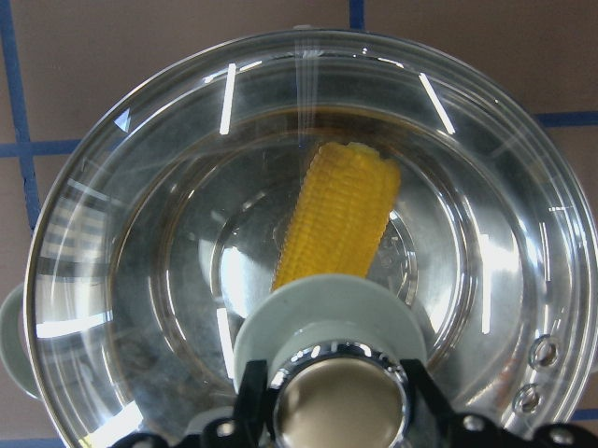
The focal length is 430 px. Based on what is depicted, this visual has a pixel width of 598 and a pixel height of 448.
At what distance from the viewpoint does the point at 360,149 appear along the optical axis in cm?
21.8

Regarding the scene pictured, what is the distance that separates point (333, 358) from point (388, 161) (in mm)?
123

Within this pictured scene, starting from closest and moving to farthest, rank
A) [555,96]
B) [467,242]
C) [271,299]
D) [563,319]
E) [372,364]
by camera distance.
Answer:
[372,364]
[271,299]
[563,319]
[467,242]
[555,96]

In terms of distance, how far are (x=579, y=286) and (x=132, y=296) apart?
0.21 meters

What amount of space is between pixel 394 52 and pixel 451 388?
0.602 feet

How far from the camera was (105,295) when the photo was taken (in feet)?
0.66

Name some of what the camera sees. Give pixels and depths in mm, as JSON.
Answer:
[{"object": "pot", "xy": [140, 233], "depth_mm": 212}, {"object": "lid", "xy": [168, 187], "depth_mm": 207}, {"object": "corn", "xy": [341, 219], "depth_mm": 222}]

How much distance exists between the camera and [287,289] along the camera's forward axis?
14.9 cm

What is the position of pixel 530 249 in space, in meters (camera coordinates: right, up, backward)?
(0.105, -0.013, -0.201)

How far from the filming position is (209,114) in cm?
18.5

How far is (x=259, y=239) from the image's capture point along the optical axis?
0.29 meters

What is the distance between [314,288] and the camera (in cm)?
15.0

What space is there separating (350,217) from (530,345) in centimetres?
10.5

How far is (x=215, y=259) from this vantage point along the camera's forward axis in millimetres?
278

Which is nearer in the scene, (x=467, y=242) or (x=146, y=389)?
(x=146, y=389)

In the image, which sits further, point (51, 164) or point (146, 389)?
point (51, 164)

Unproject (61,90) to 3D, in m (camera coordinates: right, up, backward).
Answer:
(-0.169, 0.091, -0.299)

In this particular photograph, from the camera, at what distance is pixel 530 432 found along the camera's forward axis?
19.7 cm
